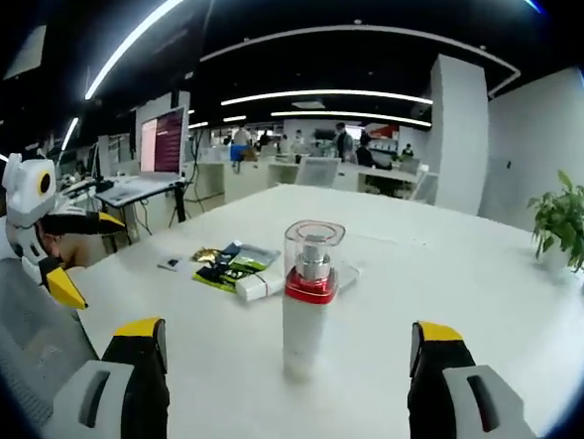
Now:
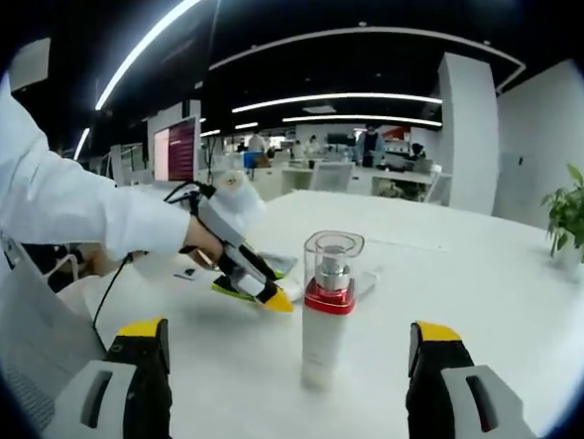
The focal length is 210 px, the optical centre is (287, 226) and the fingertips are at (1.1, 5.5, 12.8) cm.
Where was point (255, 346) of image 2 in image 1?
[237, 338]
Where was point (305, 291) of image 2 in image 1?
[286, 280]
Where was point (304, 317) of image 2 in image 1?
[285, 307]
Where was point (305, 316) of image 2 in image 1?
[286, 306]
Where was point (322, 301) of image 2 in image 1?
[302, 290]
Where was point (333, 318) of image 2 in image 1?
[313, 307]
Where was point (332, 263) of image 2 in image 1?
[313, 252]
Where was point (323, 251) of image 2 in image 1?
[304, 240]
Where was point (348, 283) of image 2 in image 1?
[328, 272]
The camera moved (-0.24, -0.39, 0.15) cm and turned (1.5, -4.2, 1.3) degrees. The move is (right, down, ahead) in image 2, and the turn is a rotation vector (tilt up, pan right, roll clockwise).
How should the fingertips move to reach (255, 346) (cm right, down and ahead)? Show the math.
In image 1: (237, 338)
Lens distortion: too large to triangulate
Depth ~ 23.9 cm
Right of the camera ~ -4.3 cm
Down from the camera ~ 15.6 cm
Offset = (right, down, depth) - fingertips = (-4.3, 15.6, 23.9) - (1.1, 5.5, 12.8) = (-5.4, 10.1, 11.1) cm
If I closed now, would that point be between the fingertips? no
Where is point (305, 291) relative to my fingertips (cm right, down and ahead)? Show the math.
In image 1: (286, 280)
Lens distortion: small
With the camera's turn undone = (286, 280) rotated by (-1.5, 4.2, -1.3) degrees = (303, 286)
Shift in y = 286 - 291 = -5 px, too small to triangulate
Depth ~ 15.3 cm
Right of the camera ~ 1.4 cm
Down from the camera ~ 4.9 cm
Offset = (right, down, depth) - fingertips = (1.4, 4.9, 15.3) - (1.1, 5.5, 12.8) = (0.3, -0.6, 2.5) cm
If I closed now, would that point be between the fingertips? no
